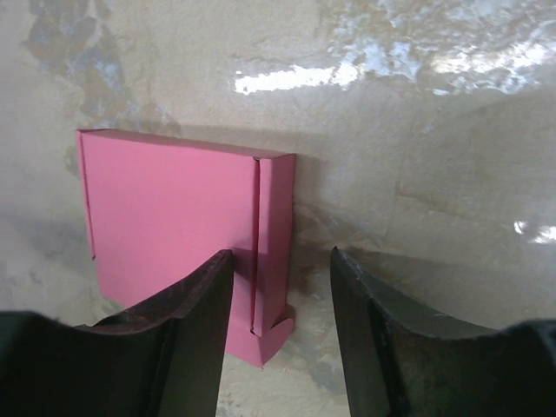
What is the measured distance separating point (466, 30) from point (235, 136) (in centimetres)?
10.2

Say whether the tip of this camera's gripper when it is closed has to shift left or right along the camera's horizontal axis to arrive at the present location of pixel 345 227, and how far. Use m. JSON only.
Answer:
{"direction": "right", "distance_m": 0.027}

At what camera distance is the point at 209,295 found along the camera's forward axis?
0.320 feet

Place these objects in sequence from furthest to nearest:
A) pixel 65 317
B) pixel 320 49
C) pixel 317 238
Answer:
pixel 65 317 → pixel 317 238 → pixel 320 49

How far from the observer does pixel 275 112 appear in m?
0.151

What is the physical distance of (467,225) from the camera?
0.122 meters

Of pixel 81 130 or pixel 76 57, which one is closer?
pixel 81 130

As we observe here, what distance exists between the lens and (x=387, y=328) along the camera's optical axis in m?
0.066

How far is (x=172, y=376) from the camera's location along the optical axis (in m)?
0.067

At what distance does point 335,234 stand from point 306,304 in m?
0.042

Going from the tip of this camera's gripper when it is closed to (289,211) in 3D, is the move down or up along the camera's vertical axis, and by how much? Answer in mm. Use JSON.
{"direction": "up", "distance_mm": 19}

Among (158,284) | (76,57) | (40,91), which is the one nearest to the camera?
(158,284)

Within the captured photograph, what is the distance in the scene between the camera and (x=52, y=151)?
0.256 metres

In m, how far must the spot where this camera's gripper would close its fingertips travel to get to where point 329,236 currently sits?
0.023

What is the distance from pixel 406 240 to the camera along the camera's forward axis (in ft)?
0.443

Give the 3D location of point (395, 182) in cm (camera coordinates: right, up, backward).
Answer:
(4.3, 1.2, -13.2)

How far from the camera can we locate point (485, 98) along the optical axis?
0.362 ft

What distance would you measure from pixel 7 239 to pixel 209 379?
0.355 meters

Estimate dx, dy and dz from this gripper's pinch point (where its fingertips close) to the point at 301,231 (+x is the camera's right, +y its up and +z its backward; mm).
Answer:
(9, 10, -10)

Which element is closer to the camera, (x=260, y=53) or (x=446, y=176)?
(x=446, y=176)

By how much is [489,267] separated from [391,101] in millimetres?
70

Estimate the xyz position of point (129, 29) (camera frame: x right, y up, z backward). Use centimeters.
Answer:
(-8.5, 10.1, -18.4)

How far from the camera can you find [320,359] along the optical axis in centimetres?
17.2

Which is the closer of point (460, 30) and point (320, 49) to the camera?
point (460, 30)

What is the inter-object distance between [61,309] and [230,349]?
0.779ft

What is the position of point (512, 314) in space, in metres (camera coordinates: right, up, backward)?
(0.082, -0.036, -0.121)

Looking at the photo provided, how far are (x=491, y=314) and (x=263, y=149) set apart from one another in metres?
0.112
